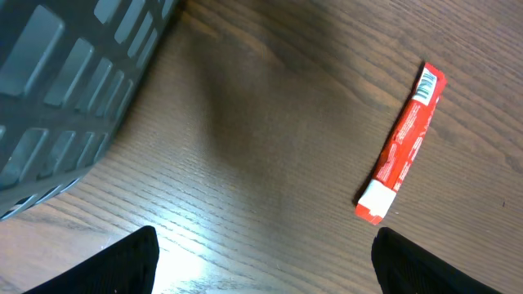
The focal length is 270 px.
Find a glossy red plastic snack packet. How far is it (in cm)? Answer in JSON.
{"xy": [404, 143], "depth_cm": 23.7}
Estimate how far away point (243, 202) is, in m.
0.225
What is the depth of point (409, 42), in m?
0.250
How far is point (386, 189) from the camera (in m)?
0.232
